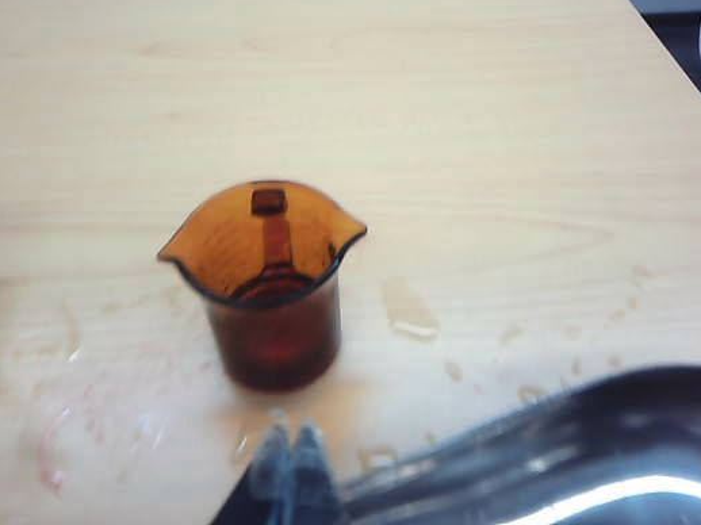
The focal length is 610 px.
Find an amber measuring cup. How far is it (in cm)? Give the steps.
Pixel: (264, 246)
Edge pixels: (230, 189), (333, 359)
Span in the image = √((333 − 230)² + (359 − 189)²) = 199 px
Physical span ≈ 7.7 cm
Depth = focal length × physical span ÷ span in the image = 610 × 7.7 ÷ 199 = 23.6 cm
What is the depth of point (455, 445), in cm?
21.5
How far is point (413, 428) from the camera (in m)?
0.22
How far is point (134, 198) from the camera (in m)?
0.32
